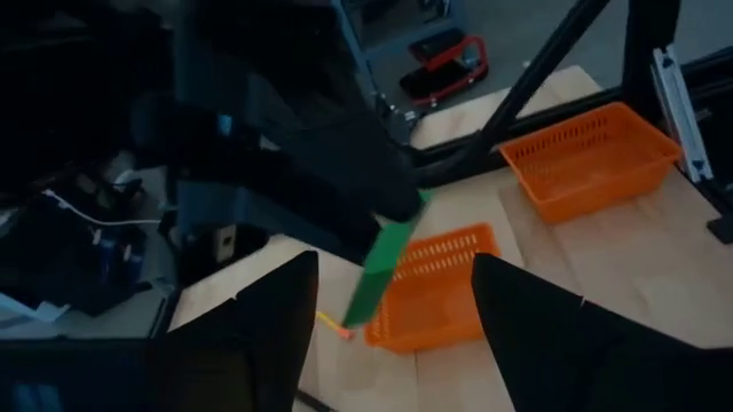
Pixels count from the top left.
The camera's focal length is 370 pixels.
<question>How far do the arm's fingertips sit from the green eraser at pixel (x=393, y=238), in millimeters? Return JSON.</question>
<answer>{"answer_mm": 19}</answer>
